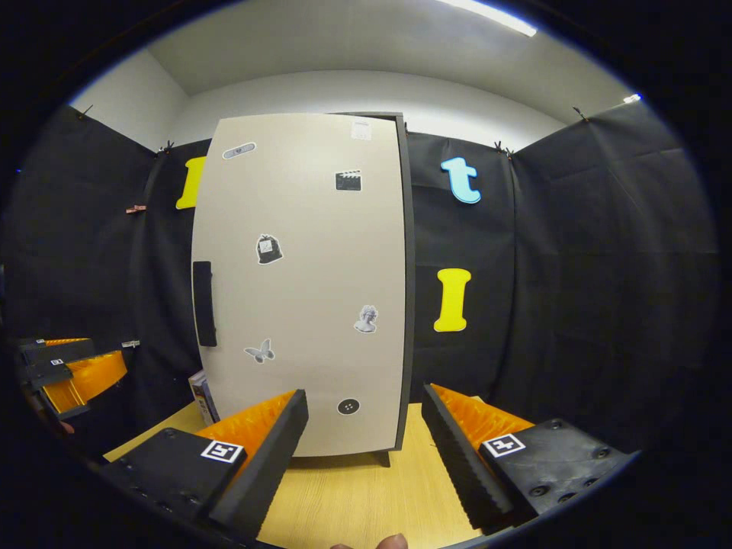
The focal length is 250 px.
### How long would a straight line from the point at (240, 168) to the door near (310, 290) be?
2.9 in

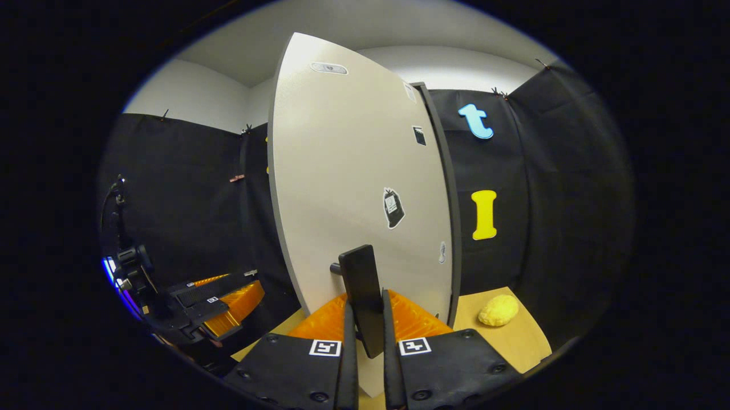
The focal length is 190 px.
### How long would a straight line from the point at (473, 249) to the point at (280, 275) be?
16.3 in

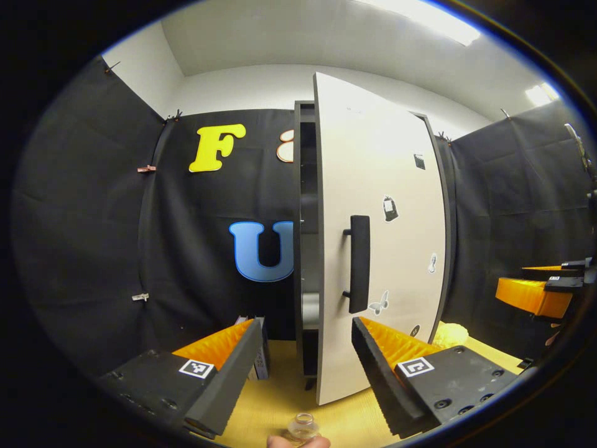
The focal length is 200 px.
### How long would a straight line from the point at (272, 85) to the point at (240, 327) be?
53.6 in

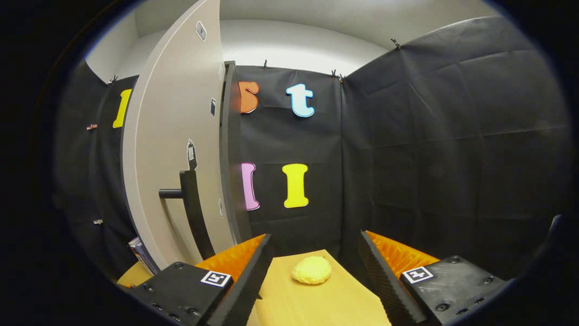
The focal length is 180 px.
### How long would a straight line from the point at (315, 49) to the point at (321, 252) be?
20.7 in

